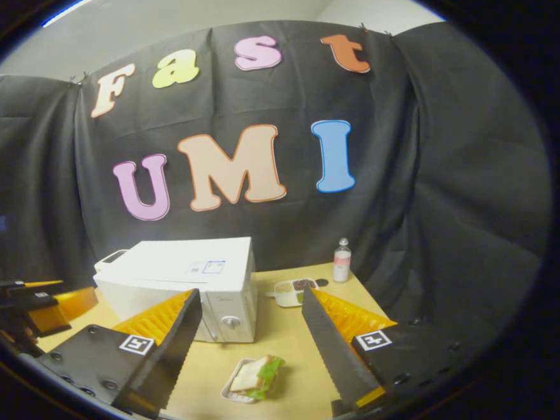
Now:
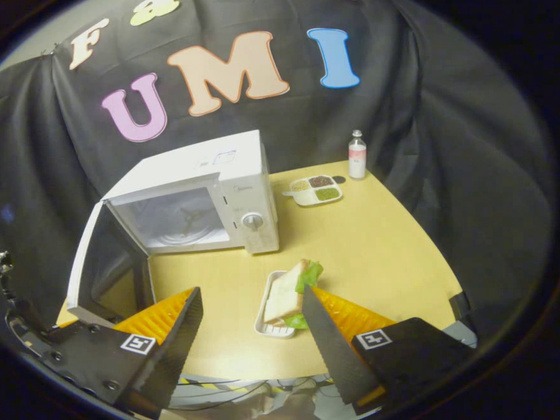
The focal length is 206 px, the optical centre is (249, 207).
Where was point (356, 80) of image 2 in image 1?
[351, 182]
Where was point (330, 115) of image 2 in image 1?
[322, 218]
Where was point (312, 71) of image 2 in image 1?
[310, 173]
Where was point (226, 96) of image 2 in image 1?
[226, 195]
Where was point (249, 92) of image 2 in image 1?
[248, 195]
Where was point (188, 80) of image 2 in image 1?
[193, 172]
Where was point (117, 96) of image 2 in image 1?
[127, 168]
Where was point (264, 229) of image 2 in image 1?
[240, 328]
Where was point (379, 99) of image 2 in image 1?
[372, 199]
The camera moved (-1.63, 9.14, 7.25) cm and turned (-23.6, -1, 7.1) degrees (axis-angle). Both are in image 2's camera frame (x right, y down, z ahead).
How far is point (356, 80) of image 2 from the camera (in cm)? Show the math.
Same point in image 1: (351, 182)
Lens distortion: too large to triangulate
Depth ≈ 54.0 cm
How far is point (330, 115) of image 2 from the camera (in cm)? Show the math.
Same point in image 1: (322, 218)
Lens distortion: too large to triangulate
Depth ≈ 65.7 cm
